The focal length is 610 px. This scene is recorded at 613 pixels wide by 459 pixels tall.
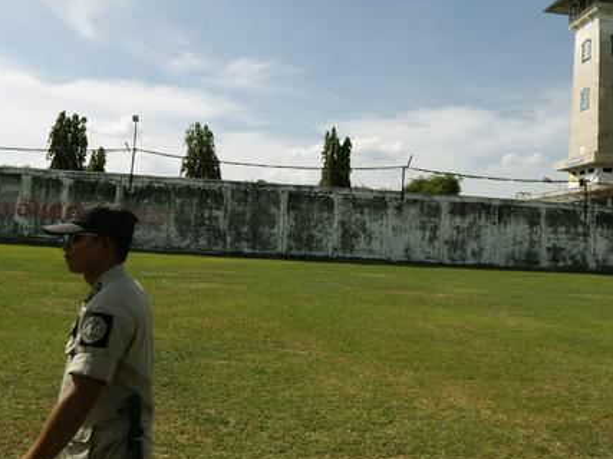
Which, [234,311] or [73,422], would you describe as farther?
[234,311]

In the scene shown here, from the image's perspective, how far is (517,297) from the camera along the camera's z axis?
46.7 ft

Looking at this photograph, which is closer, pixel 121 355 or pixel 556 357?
pixel 121 355

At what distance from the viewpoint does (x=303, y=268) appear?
71.9 ft

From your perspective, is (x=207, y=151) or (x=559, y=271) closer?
(x=559, y=271)

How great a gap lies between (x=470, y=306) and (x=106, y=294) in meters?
10.8

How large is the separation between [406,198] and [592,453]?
27530 millimetres

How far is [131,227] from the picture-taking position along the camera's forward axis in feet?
8.17

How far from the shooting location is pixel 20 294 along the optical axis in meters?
10.8

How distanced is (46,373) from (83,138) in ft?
150

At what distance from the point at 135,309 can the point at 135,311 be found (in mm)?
11

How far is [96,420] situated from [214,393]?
3.23 metres

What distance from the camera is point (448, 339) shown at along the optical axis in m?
8.31

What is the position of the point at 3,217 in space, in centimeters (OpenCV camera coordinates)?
(-1438, -58, 3114)

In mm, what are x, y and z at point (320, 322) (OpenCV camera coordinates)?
(232, 1416, 9303)

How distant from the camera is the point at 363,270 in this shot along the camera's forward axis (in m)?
23.0

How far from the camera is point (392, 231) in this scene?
31106mm

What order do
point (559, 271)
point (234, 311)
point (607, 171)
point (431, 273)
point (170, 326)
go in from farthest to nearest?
point (607, 171)
point (559, 271)
point (431, 273)
point (234, 311)
point (170, 326)

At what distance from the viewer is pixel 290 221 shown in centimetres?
3088

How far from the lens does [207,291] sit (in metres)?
12.6

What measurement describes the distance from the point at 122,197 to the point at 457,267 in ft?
55.1

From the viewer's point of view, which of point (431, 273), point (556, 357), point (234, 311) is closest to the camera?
point (556, 357)

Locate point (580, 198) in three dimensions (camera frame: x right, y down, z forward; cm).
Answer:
(1854, -210, 3916)
